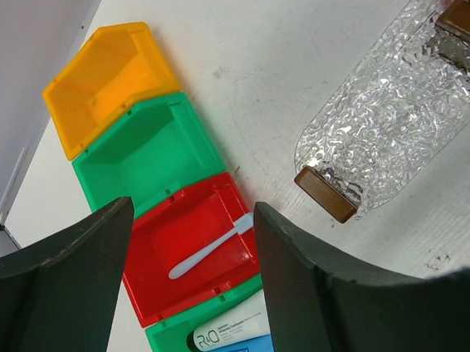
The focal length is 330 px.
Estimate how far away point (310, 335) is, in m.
0.071
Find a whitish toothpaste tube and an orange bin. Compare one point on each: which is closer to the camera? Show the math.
Whitish toothpaste tube: pixel (246, 321), depth ~ 37.0 cm
Orange bin: pixel (119, 70), depth ~ 50.3 cm
Depths: 37.0 < 50.3
Closer: whitish toothpaste tube
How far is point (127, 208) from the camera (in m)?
0.145
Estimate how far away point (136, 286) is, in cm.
41.6
